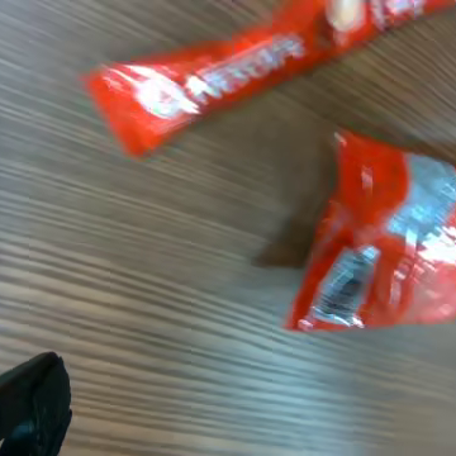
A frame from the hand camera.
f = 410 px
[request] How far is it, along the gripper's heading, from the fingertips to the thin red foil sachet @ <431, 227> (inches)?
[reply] ~4.1 inches.
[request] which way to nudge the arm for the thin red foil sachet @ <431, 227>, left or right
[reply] Right.
